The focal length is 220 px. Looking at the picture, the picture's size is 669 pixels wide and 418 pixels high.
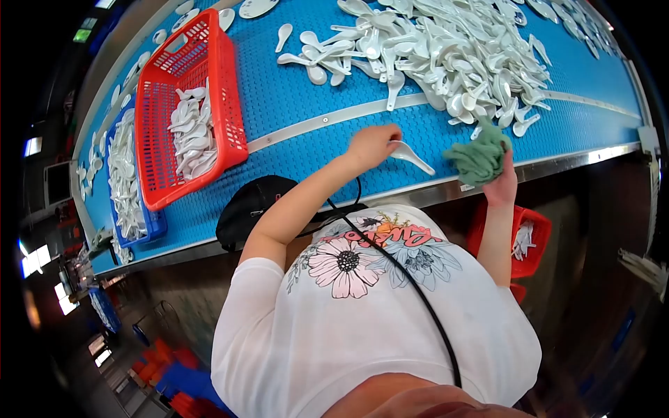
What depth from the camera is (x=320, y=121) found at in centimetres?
48.3

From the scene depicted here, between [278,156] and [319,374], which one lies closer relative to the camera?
[319,374]

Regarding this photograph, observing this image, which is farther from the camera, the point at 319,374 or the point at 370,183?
the point at 370,183

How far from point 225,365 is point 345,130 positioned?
500 mm

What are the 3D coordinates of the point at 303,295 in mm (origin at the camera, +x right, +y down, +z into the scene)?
(-49, 84, 214)

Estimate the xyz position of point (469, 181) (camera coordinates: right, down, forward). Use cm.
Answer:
(24.2, -7.1, 37.9)

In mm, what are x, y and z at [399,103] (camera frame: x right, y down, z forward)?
(123, -275, 458)

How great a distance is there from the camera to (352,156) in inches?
14.34

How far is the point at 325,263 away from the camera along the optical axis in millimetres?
248

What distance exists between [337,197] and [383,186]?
4.53 inches

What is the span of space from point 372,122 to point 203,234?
61.0 cm

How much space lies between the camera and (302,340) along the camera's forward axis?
0.169 metres

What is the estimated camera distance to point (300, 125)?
0.487 meters

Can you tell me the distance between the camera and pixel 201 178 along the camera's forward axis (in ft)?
1.178

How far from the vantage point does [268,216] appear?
33.7cm

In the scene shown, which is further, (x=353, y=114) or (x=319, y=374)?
(x=353, y=114)

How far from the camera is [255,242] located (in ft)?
1.061

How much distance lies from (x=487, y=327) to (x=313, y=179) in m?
0.331

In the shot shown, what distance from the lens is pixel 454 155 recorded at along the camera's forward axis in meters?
0.390

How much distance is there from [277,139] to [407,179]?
0.341 metres

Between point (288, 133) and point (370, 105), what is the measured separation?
0.699 ft
